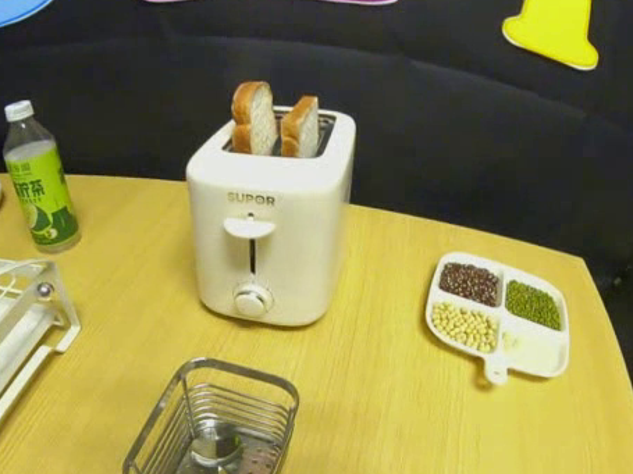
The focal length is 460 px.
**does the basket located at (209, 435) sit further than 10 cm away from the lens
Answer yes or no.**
yes

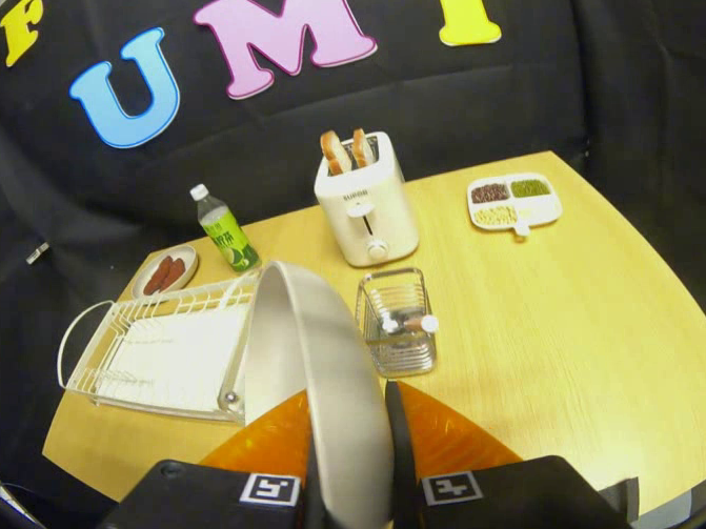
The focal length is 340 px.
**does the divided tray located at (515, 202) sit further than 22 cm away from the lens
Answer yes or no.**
yes

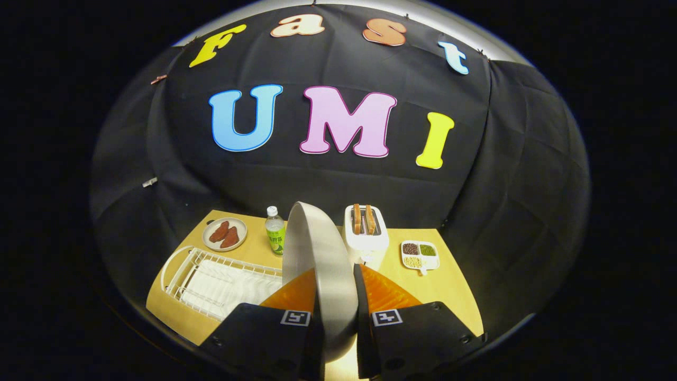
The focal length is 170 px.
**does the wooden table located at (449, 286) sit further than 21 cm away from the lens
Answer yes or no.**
yes

